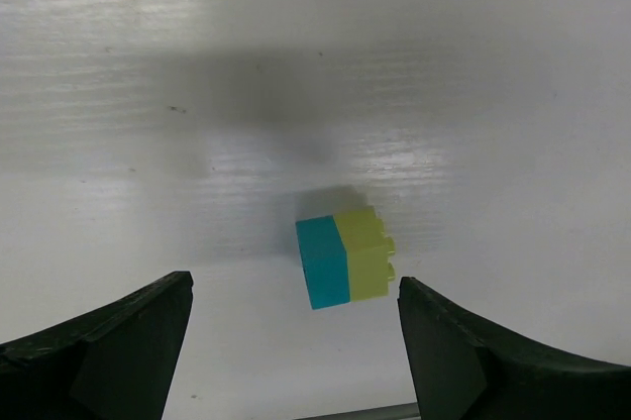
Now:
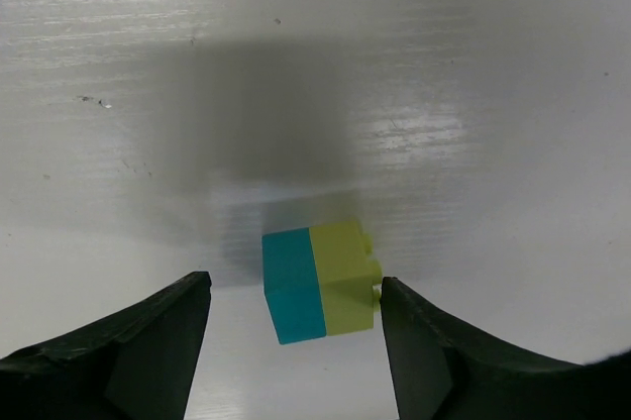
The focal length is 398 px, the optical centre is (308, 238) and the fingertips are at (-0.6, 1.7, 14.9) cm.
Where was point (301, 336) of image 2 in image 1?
[330, 302]
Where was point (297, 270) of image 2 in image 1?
[327, 245]
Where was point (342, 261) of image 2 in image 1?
[363, 240]
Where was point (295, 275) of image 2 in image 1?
[326, 249]
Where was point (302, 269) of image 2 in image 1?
[331, 245]
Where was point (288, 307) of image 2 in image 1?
[321, 275]
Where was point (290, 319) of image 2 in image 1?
[321, 287]
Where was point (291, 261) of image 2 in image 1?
[321, 240]
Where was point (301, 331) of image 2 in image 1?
[330, 298]
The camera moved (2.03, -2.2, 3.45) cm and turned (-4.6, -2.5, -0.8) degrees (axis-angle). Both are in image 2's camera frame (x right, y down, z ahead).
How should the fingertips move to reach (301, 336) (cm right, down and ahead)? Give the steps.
Same point in image 1: (330, 302)
Lens distortion: small
Corrected for the turn = (330, 302) rotated by (4.6, 2.5, 0.8) degrees = (347, 270)
Parallax in y = 270 - 336 = -66 px
Pixels from centre = 270 - 238 = 32 px
Depth = (focal length * move down - pixels from centre * move ahead) / parallax = (398 * (-2.2) - 32 * 3.45) / (-66) = (-875.6 - 110.4) / (-66) = -986 / (-66) = 14.9 cm
Right of the camera = (x - centre x) * depth / focal length = (301 - 308) * 14.9 / 398 = -0.3 cm
Down from the camera = (y - centre y) * depth / focal length = (336 - 238) * 14.9 / 398 = 3.7 cm
Offset = (right, down, depth) - fingertips = (-0.3, 3.7, 14.9) - (-0.6, 1.7, 14.9) = (0.3, 2.0, 0.0) cm
Is that point where the fingertips would close? maybe
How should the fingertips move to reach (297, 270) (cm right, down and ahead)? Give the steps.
Same point in image 1: (327, 245)
Lens distortion: small
Corrected for the turn = (327, 245) rotated by (4.6, 2.5, 0.8) degrees = (345, 213)
Parallax in y = 213 - 270 = -57 px
Pixels from centre = 213 - 238 = -25 px
Depth = (focal length * move down - pixels from centre * move ahead) / parallax = (398 * (-2.2) - (-25) * 3.45) / (-57) = (-875.6 - (-86.25)) / (-57) = -789.35 / (-57) = 13.8 cm
Right of the camera = (x - centre x) * depth / focal length = (297 - 308) * 13.8 / 398 = -0.4 cm
Down from the camera = (y - centre y) * depth / focal length = (270 - 238) * 13.8 / 398 = 1.1 cm
Offset = (right, down, depth) - fingertips = (-0.4, 1.1, 13.8) - (-0.6, 1.7, 14.9) = (0.2, -0.6, -1.1) cm
Is that point where the fingertips would close? maybe
